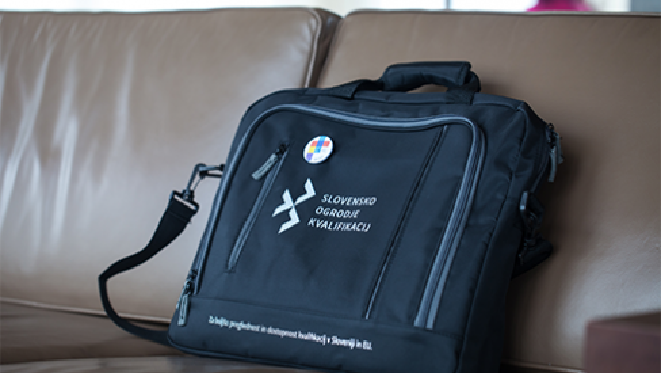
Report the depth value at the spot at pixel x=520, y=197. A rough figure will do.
about 881 mm
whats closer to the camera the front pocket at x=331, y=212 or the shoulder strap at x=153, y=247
the front pocket
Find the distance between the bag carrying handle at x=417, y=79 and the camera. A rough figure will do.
about 1053 mm
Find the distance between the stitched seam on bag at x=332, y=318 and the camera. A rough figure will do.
about 861 mm
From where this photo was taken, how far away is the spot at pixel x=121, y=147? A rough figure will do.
about 1265 mm
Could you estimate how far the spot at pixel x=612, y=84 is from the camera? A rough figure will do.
about 1020 mm
